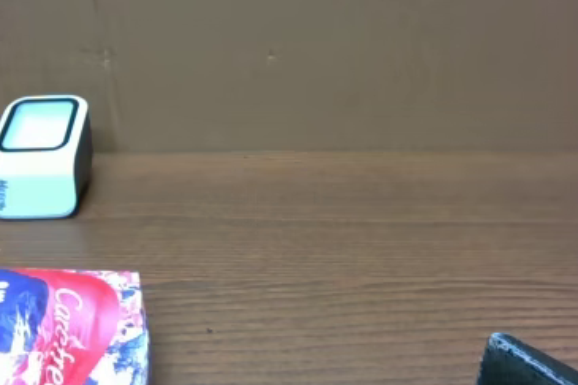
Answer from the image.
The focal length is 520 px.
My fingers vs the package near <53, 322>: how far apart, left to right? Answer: 9.3 centimeters to the left
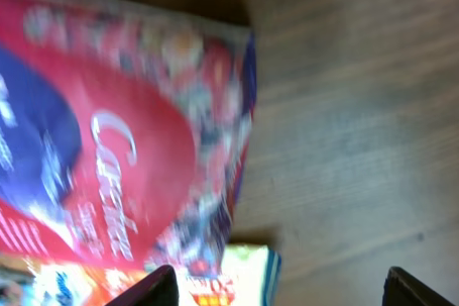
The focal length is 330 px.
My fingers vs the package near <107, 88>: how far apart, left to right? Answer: 5.7 centimeters to the left
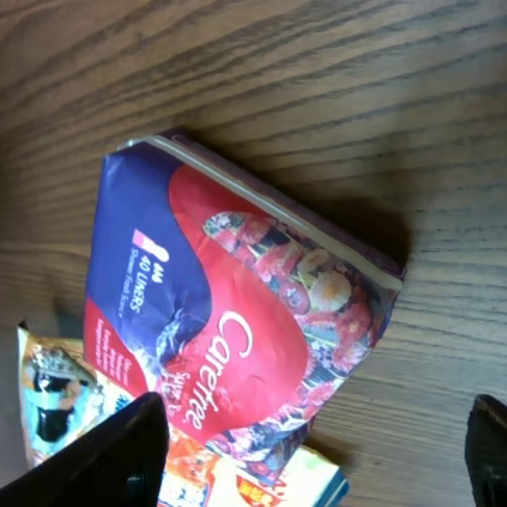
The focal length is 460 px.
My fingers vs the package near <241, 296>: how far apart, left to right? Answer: 2.6 centimeters to the left
